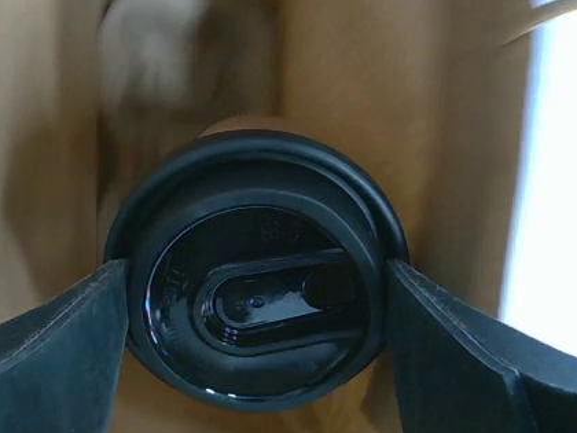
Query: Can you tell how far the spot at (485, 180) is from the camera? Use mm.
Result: 150 mm from the camera.
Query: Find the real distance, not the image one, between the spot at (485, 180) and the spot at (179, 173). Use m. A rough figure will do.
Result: It comes to 0.08 m.
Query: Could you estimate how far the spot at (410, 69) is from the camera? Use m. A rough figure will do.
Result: 0.18 m.
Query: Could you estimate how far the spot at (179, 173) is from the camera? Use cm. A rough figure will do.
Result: About 14 cm.
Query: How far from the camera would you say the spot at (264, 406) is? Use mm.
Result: It's 153 mm away.
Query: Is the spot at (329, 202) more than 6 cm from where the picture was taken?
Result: Yes
